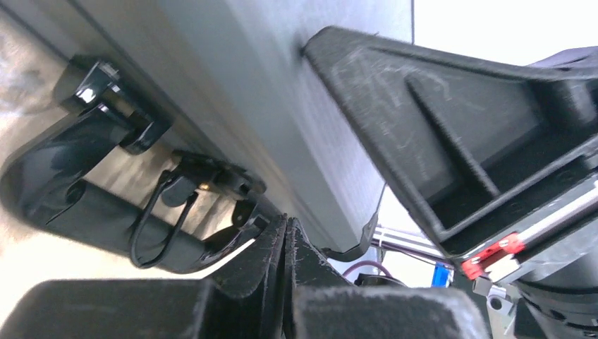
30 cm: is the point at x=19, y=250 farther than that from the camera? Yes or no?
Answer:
No
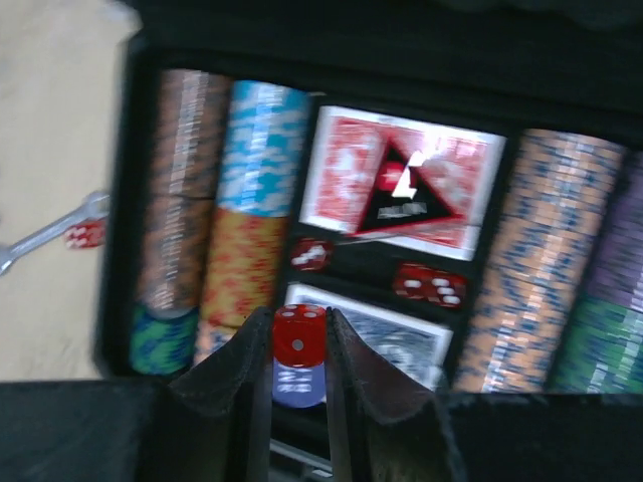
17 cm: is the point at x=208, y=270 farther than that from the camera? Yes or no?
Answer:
Yes
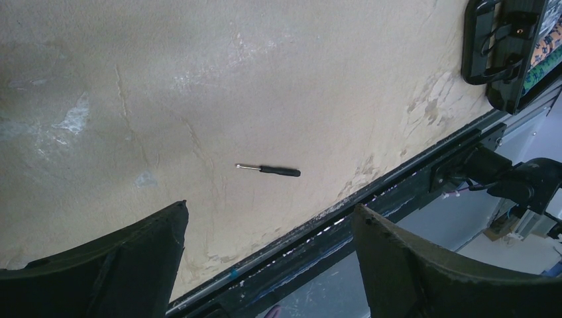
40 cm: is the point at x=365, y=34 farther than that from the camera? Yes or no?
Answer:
No
